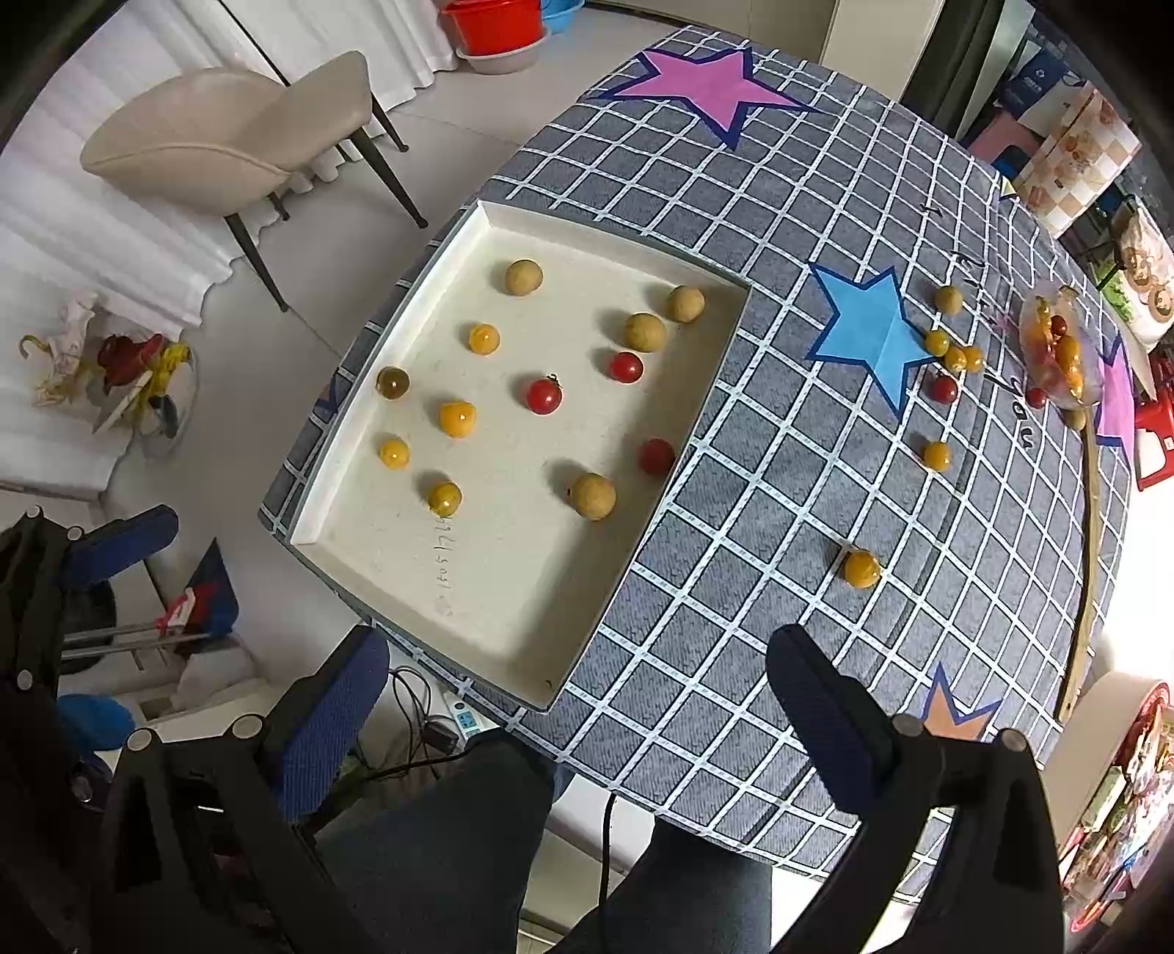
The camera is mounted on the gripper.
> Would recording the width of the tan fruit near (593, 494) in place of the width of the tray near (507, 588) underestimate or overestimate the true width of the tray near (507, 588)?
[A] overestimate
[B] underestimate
[B]
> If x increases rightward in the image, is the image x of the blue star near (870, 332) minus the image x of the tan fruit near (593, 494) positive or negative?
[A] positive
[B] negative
[A]
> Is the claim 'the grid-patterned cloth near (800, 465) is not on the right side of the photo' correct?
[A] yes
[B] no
[B]
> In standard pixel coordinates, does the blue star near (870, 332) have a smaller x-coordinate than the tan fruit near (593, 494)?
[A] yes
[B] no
[B]
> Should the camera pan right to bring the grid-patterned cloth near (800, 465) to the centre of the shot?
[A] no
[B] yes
[B]
